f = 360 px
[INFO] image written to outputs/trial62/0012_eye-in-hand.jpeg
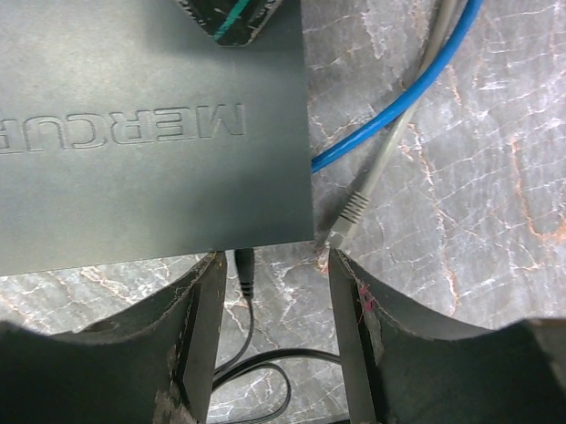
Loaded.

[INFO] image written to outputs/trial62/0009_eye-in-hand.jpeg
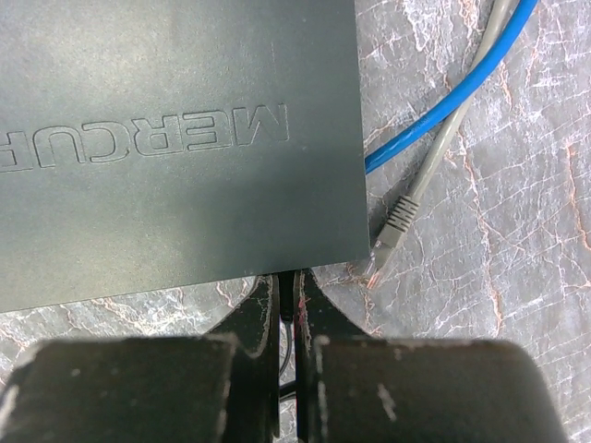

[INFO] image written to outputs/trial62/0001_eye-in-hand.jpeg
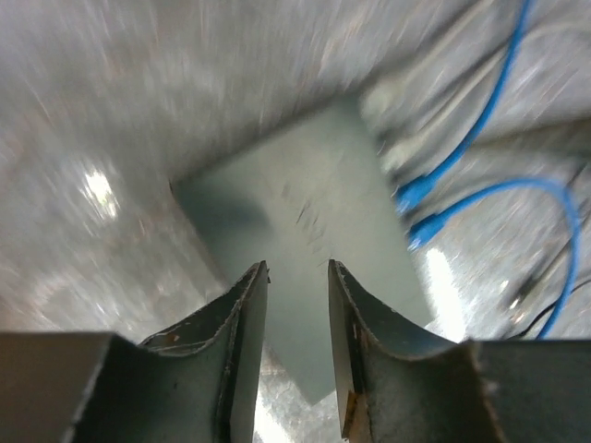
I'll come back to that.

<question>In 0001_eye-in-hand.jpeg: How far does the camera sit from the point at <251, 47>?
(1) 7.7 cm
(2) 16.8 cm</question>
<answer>2</answer>
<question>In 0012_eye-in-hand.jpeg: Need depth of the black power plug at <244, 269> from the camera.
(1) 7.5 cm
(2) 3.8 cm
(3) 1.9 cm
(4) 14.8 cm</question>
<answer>4</answer>
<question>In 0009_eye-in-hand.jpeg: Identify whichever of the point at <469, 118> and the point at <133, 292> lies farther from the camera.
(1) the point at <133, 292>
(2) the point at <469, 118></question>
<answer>2</answer>
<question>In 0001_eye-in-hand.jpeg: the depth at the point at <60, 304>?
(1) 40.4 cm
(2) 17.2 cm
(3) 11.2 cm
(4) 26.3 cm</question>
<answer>2</answer>
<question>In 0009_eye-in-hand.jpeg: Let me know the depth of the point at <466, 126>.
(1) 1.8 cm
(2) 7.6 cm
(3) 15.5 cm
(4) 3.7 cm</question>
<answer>3</answer>
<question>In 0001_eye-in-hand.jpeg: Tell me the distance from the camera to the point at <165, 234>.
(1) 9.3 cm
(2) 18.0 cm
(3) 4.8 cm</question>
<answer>2</answer>
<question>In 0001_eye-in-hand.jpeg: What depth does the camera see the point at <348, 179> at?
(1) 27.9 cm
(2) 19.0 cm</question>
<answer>2</answer>
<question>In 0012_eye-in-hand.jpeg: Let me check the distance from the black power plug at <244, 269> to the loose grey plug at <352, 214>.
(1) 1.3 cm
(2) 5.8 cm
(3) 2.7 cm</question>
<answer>2</answer>
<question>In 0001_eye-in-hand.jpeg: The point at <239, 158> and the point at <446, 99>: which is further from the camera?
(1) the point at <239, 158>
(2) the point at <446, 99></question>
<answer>2</answer>
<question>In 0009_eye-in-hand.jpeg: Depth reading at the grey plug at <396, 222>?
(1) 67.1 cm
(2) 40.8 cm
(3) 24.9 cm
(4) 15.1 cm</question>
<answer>4</answer>
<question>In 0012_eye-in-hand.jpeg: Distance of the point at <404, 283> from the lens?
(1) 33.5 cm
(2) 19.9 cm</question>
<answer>2</answer>
